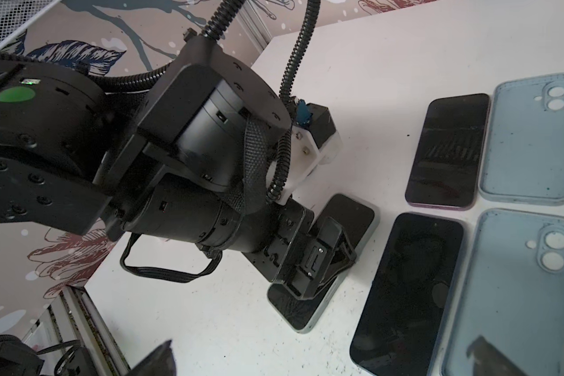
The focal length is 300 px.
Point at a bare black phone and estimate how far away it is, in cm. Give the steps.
Position in the image: (448, 156)
Edges: (418, 144), (481, 154)
Size in pixels = √((481 − 418)² + (154 − 144)²) = 64 px
Physical size ≈ 7.0 cm
Depth = focal length × physical size / size in pixels = 300 × 7.0 / 64 = 32.8 cm
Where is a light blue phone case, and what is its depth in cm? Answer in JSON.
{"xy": [527, 161], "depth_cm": 29.4}
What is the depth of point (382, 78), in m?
0.487
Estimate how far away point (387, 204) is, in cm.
34.9
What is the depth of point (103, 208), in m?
0.167
